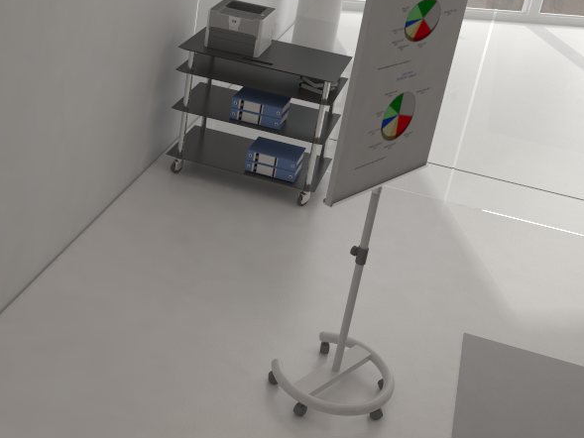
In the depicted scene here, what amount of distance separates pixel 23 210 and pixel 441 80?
6.47 ft

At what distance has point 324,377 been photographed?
391cm

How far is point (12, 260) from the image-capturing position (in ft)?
13.3

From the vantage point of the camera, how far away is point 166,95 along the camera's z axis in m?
5.65

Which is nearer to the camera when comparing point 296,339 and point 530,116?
point 296,339

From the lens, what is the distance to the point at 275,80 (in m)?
5.40

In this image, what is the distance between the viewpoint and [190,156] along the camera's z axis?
5600 millimetres

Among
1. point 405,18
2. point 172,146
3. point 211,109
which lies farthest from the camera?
point 172,146

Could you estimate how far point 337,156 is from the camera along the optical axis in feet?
10.5

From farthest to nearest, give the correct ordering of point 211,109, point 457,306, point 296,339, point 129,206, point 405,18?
point 211,109 → point 129,206 → point 457,306 → point 296,339 → point 405,18

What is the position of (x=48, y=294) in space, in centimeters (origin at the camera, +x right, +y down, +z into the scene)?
(-119, 37, 425)

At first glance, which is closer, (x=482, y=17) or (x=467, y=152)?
(x=482, y=17)

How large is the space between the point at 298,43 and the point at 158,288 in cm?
209

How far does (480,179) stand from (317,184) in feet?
3.60

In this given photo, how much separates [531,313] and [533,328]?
0.47 feet

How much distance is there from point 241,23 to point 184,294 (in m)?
1.74

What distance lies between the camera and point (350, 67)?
570 centimetres

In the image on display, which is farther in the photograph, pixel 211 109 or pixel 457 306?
pixel 211 109

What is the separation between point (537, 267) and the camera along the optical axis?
17.6ft

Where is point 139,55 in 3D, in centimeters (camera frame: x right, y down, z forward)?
(-88, -94, 497)

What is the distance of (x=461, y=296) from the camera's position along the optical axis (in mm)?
4910

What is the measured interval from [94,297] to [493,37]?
9.45 feet

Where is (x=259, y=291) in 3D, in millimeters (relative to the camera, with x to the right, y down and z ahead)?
(-172, 377, 4602)
